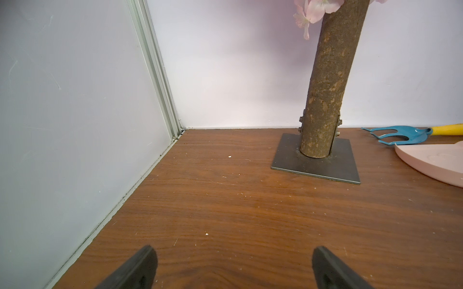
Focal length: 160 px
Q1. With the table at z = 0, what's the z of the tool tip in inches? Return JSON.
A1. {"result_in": 4.2}

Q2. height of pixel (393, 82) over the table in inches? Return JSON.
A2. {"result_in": 3.6}

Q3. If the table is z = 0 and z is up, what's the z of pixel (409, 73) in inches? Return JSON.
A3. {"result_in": 4.3}

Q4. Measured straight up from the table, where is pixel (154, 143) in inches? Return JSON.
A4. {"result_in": 0.0}

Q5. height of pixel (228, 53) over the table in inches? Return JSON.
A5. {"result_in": 6.9}

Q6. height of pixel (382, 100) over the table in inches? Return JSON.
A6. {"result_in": 2.1}

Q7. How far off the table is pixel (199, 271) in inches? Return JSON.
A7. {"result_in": 0.0}

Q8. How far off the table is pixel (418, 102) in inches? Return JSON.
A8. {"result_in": 1.9}

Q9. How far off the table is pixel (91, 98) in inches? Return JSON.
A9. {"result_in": 5.6}

